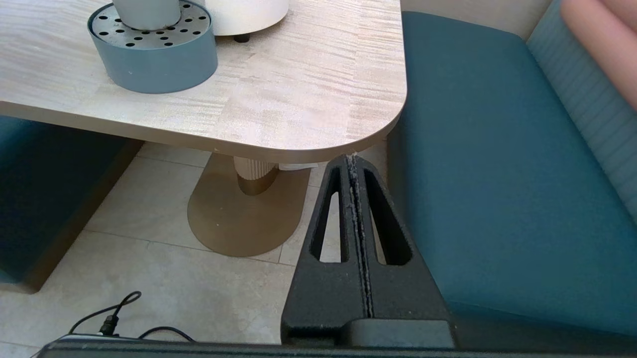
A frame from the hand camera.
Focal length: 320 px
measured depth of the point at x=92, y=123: 31.3 cm
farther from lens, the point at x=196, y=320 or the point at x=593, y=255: the point at x=196, y=320
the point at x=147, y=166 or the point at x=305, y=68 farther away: the point at x=147, y=166
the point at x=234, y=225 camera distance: 106.7 cm
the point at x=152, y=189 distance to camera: 111.9 cm
